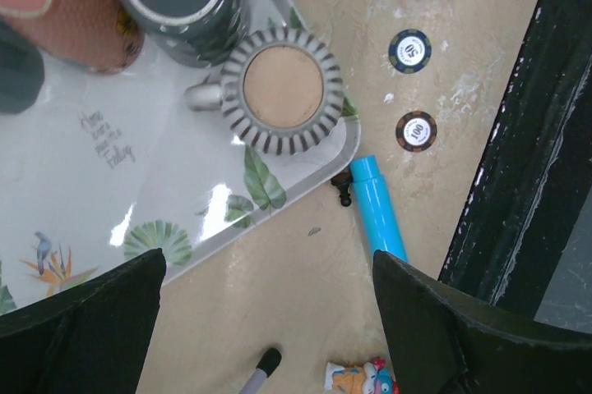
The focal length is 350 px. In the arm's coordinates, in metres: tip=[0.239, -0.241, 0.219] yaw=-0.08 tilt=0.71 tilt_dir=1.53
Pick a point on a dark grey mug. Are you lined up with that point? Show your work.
Dark grey mug: at (196, 28)
Going straight down, the gripper lands at: (284, 198)
Gap right in the image ≈ -0.059 m
Gap up in the image ≈ 0.129 m
Image right, in the arm's axes = (cos(yaw), sin(yaw)) = (cos(-0.08), sin(-0.08)) = (0.997, -0.080)
Image up, in the arm's axes = (-sin(yaw), cos(yaw)) = (0.080, 0.997)
Move = gap right * image right + gap up * image up = -0.059 * (0.997, -0.080) + 0.129 * (0.080, 0.997) = (-0.049, 0.133) m
New position = tip + move = (0.239, -0.241) + (-0.049, 0.133) = (0.190, -0.108) m
Length of the move = sqrt((-0.049)^2 + 0.133^2) = 0.142 m
Lined up (within 0.02 m)? 0.142 >= 0.02, so no
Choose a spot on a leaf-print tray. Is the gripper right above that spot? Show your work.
Leaf-print tray: at (113, 176)
Going straight down, the gripper lands at: (284, 198)
Gap right in the image ≈ -0.165 m
Gap up in the image ≈ 0.020 m
Image right, in the arm's axes = (cos(yaw), sin(yaw)) = (cos(-0.08), sin(-0.08)) = (0.997, -0.080)
Image up, in the arm's axes = (-sin(yaw), cos(yaw)) = (0.080, 0.997)
Move = gap right * image right + gap up * image up = -0.165 * (0.997, -0.080) + 0.020 * (0.080, 0.997) = (-0.163, 0.033) m
New position = tip + move = (0.239, -0.241) + (-0.163, 0.033) = (0.076, -0.208) m
Length of the move = sqrt((-0.163)^2 + 0.033^2) = 0.166 m
Lined up (within 0.02 m)? 0.166 >= 0.02, so no
